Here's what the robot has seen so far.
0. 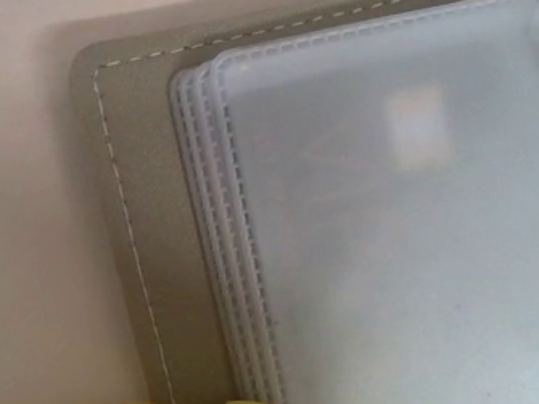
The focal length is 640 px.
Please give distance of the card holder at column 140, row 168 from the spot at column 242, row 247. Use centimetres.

1.9 cm.

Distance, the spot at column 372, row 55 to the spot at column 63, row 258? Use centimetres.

5.5 cm.

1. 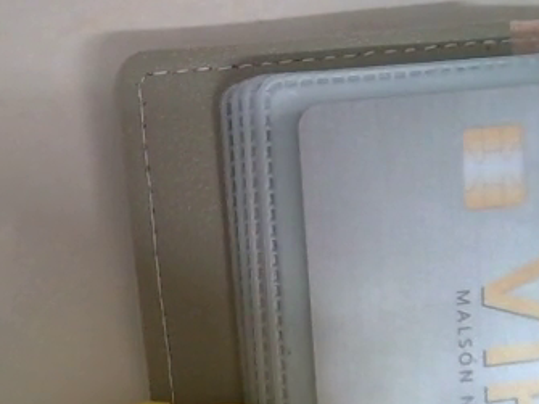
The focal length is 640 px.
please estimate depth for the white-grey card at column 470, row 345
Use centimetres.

9.3 cm.

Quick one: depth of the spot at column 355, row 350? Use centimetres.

8.9 cm.

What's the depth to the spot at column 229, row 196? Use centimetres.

8.9 cm.

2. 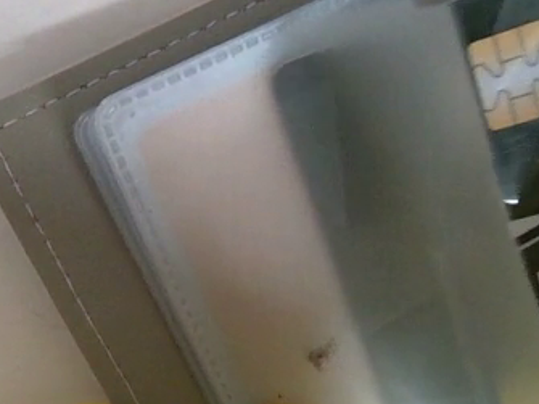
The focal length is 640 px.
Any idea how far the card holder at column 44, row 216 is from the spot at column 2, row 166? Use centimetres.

0.9 cm.

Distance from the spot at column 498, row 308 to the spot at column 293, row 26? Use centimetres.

5.0 cm.

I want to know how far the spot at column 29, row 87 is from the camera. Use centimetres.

8.3 cm.

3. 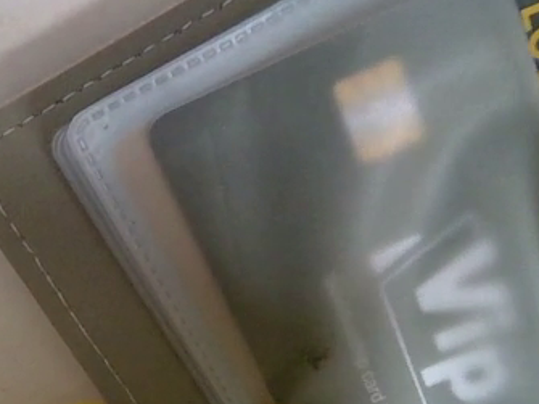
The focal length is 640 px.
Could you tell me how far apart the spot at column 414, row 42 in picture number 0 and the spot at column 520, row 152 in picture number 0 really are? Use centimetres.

2.5 cm.

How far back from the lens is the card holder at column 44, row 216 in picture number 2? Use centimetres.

8.4 cm.

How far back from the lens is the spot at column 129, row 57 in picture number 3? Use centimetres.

8.6 cm.

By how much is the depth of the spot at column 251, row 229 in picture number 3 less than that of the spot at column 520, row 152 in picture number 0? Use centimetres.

2.2 cm.

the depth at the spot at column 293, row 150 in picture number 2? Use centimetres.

8.5 cm.

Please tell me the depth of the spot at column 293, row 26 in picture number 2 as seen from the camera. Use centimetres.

8.5 cm.

